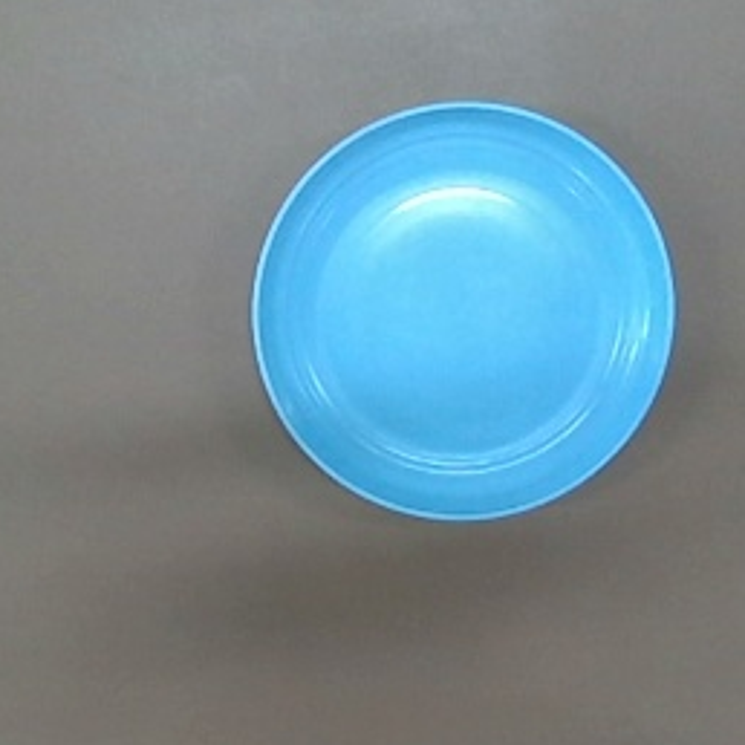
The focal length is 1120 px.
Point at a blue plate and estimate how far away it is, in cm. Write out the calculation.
Position in the image: (466, 278)
Edges: (252, 311), (674, 311)
Size in pixels = 674 - 252 = 422 px
Real size: about 19.7 cm
Distance = focal length * real size / size in pixels = 1120 * 19.7 / 422 = 52.3 cm
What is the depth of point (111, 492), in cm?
57.1
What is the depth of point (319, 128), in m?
0.531
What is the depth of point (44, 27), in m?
0.523
